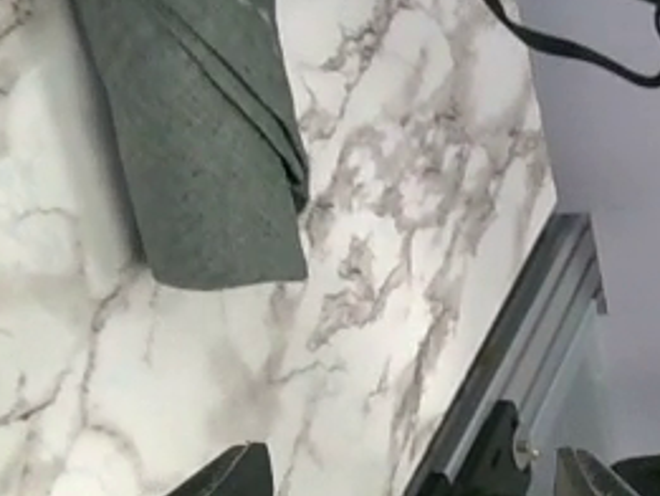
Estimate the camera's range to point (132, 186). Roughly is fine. Point (132, 186) sits about 0.32 m away.
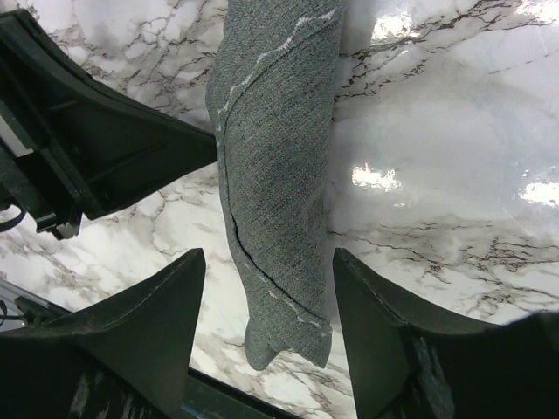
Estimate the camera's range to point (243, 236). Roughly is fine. Point (243, 236) sits about 0.19 m away.
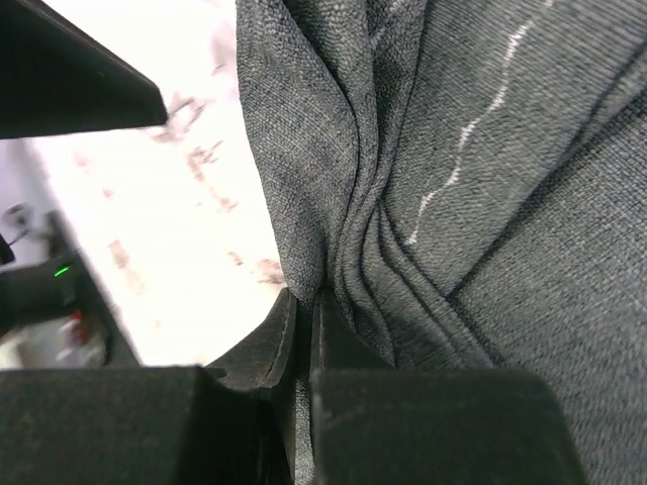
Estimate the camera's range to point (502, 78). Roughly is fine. Point (502, 78) sits about 0.10 m away.
